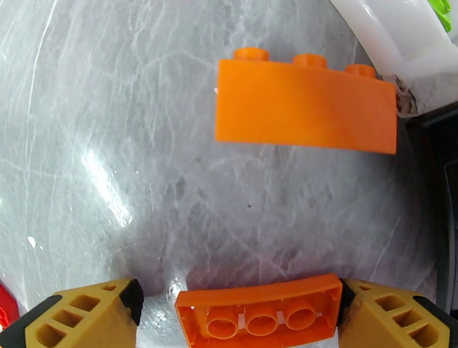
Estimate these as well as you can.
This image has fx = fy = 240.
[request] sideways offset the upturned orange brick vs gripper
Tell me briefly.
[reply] Just about 6 millimetres right.
